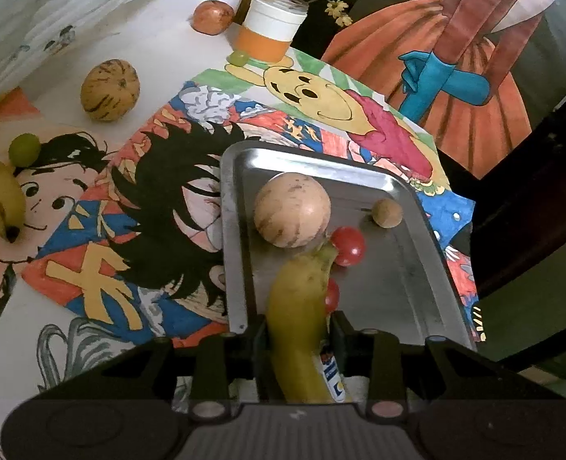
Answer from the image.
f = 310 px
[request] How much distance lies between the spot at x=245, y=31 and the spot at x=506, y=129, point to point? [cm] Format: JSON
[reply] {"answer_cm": 72.7}
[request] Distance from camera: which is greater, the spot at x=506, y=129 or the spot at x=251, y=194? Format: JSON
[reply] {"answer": "spot at x=506, y=129"}
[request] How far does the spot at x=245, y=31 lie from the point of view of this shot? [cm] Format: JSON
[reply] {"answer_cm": 37.1}
